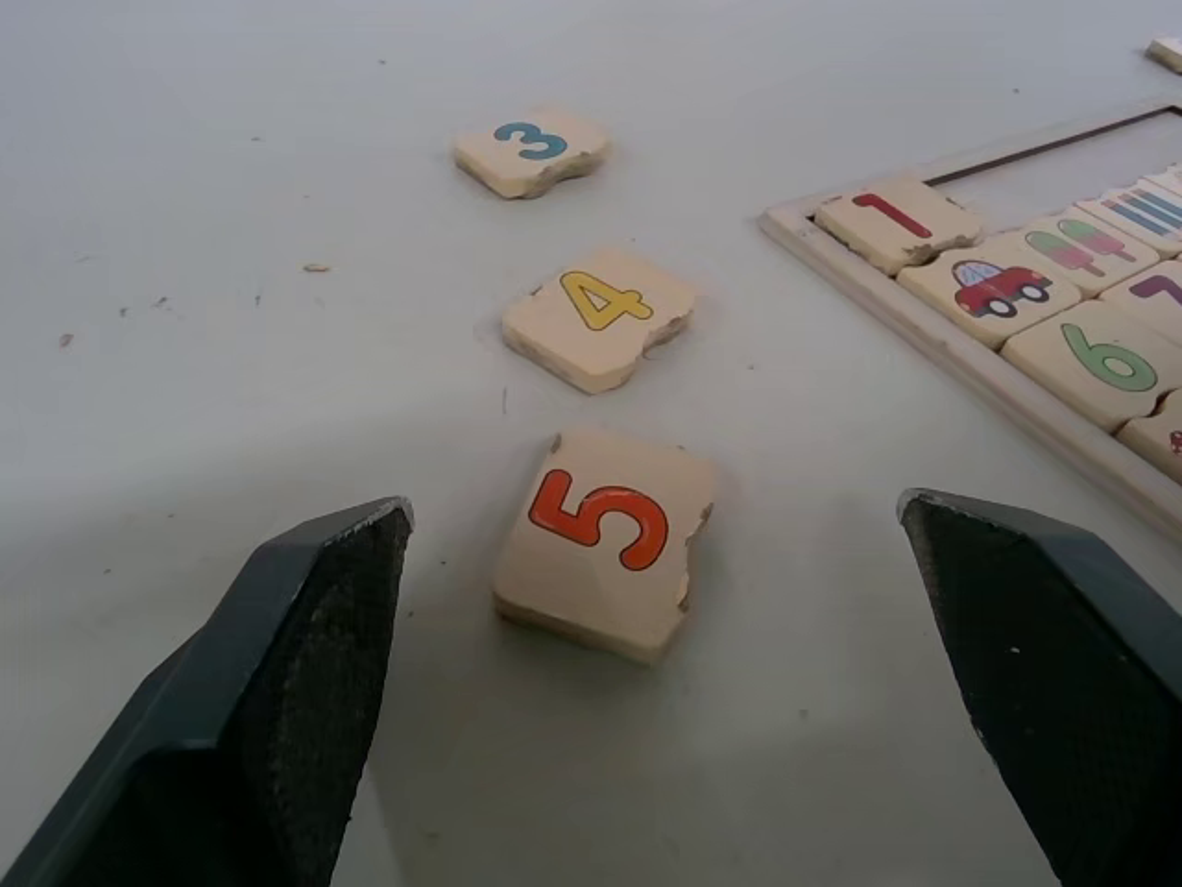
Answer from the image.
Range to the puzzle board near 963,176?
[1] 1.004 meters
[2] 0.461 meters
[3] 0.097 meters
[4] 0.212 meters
[4]
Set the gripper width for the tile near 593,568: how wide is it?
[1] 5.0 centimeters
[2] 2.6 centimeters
[2]
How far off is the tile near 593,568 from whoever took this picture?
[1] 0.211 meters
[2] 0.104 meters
[2]
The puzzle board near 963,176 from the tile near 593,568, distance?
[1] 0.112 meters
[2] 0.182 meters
[2]
